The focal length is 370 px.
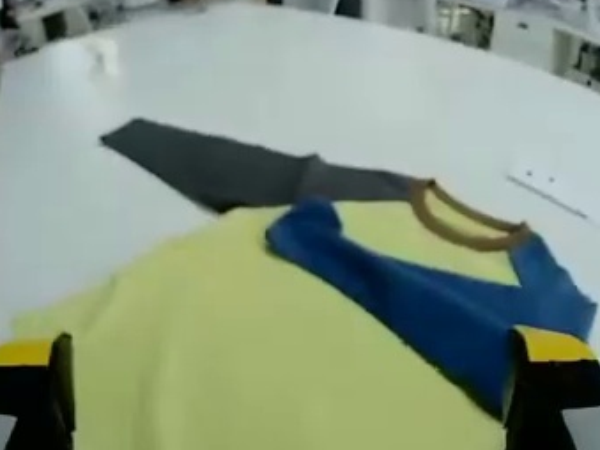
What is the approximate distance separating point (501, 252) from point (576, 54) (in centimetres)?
317.0

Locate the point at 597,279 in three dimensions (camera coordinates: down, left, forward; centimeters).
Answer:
(6.7, -30.0, 29.1)

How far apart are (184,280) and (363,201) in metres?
0.199

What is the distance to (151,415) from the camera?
0.221 m

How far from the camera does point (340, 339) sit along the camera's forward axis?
10.76 inches

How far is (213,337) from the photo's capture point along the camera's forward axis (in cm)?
27.4

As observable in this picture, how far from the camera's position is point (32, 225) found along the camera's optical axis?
1.195 feet

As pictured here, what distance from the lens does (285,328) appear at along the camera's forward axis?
0.923 feet

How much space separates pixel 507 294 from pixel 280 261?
0.669 feet

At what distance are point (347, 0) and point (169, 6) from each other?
420.1 cm

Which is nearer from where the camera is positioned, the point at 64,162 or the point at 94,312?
the point at 94,312

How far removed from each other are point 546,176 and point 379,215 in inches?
10.35

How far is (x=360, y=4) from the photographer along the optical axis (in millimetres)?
2440

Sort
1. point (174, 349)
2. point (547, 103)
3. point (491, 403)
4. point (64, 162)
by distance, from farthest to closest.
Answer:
point (547, 103), point (64, 162), point (174, 349), point (491, 403)

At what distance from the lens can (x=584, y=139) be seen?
512 mm

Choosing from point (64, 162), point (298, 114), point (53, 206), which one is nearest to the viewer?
point (53, 206)

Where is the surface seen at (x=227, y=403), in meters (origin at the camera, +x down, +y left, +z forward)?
(0.123, 0.048, 0.233)

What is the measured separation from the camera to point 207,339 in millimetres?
272

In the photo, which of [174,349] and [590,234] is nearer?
[174,349]

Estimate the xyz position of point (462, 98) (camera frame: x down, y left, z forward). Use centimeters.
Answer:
(-22.7, -30.6, 62.4)

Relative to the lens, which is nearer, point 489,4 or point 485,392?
point 485,392

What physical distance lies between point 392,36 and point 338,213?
852mm

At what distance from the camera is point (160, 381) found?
242 millimetres
